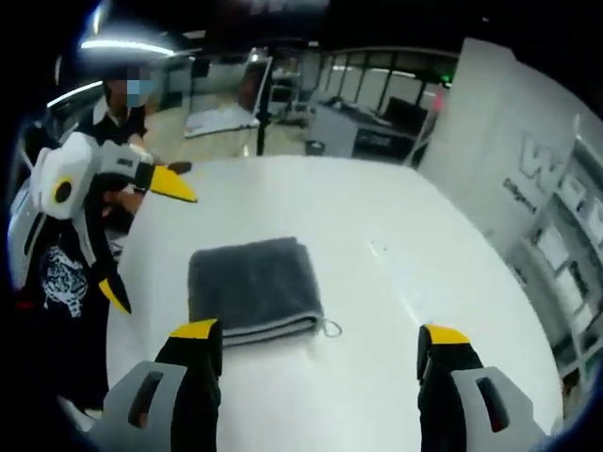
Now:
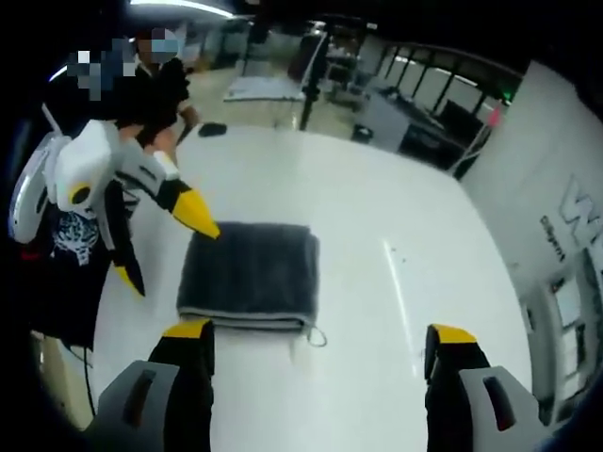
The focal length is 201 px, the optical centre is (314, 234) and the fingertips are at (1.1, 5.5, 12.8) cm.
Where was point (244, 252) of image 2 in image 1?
[242, 269]
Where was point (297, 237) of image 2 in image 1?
[286, 247]
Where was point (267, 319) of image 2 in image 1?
[279, 326]
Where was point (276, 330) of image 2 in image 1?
[290, 334]
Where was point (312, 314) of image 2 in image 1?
[320, 311]
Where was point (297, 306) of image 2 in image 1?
[304, 306]
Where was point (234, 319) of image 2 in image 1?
[248, 334]
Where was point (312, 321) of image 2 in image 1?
[322, 316]
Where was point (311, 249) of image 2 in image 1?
[302, 255]
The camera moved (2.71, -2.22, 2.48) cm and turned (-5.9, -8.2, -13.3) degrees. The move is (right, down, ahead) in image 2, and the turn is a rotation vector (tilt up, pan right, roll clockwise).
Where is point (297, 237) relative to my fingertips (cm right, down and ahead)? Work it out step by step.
Same point in image 1: (286, 247)
Lens distortion: small
With the camera's turn undone = (286, 247) rotated by (5.9, 8.2, 13.3) degrees = (315, 223)
Disparity in x = 315 − 297 = 18 px
Pixels from centre = 315 − 314 = 1 px
Depth = (focal length × move right − pixels from centre × move ahead) ÷ disparity = (201 × 2.71 − 1 × 2.48) ÷ 18 = (544.71 − 2.48) ÷ 18 = 542.23 ÷ 18 = 30.1 cm
Right of the camera = (x − centre x) × depth ÷ focal length = (297 − 314) × 30.1 ÷ 201 = -2.5 cm
Down from the camera = (y − centre y) × depth ÷ focal length = (237 − 234) × 30.1 ÷ 201 = 0.4 cm
Offset = (right, down, depth) − fingertips = (-2.5, 0.4, 30.1) − (1.1, 5.5, 12.8) = (-3.6, -5.1, 17.3) cm
Between the fingers? no
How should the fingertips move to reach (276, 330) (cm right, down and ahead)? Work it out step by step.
Same point in image 1: (290, 334)
Lens distortion: small
With the camera's turn undone = (290, 334) rotated by (5.9, 8.2, 13.3) degrees = (300, 304)
Disparity in y = 304 − 330 = -26 px
Pixels from centre = 304 − 234 = 70 px
Depth = (focal length × move down − pixels from centre × move ahead) ÷ disparity = (201 × (-2.22) − 70 × 2.48) ÷ (-26) = (-446.22 − 173.6) ÷ (-26) = -619.82 ÷ (-26) = 23.8 cm
Right of the camera ≈ -4.9 cm
Down from the camera ≈ 12.5 cm
Offset = (right, down, depth) − fingertips = (-4.9, 12.5, 23.8) − (1.1, 5.5, 12.8) = (-6.0, 7.0, 11.0) cm
Between the fingers? no
